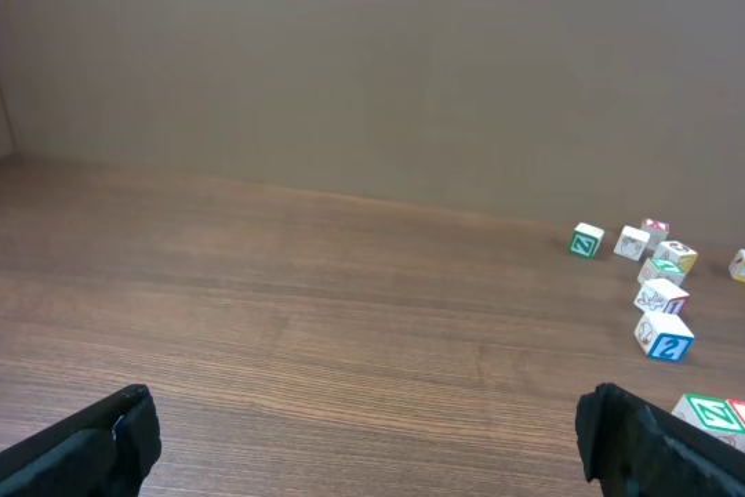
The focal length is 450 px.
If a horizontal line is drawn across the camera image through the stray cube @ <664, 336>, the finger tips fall below it.
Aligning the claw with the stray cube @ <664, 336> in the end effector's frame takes 24.9 cm to the right and 16.4 cm down.
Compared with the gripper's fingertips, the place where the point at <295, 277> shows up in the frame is higher.
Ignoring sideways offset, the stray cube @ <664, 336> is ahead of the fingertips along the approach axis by 24.2 cm.
